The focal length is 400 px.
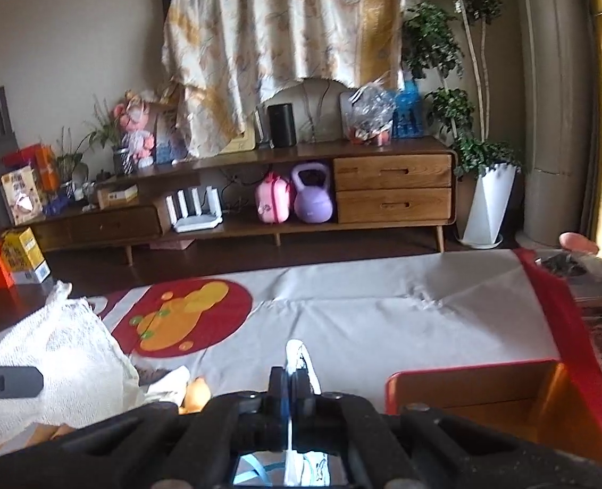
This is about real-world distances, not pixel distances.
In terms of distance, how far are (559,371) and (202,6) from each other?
195.6cm

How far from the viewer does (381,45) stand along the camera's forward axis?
1.63 metres

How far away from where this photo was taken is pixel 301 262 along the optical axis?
1.78m

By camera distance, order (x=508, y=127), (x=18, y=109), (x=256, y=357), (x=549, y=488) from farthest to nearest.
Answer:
(x=18, y=109), (x=508, y=127), (x=256, y=357), (x=549, y=488)

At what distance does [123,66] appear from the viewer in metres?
1.85

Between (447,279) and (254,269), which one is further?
(254,269)

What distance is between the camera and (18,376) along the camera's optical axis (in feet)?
0.47

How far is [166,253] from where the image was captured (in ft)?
6.75

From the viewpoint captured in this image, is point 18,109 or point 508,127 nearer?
point 508,127

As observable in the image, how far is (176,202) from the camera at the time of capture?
6.313 ft

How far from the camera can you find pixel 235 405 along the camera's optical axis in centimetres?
8.8

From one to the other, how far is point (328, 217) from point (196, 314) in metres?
1.22

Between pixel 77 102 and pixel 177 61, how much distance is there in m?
0.78

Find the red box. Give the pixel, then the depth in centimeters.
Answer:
[501,389], 32.9 centimeters

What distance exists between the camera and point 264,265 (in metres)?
1.81

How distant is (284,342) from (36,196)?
2.21 meters

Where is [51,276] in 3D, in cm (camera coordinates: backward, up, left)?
(-202.0, -15.6, 148.3)

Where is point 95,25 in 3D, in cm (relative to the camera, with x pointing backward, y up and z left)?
(-176.0, 126.6, 112.4)
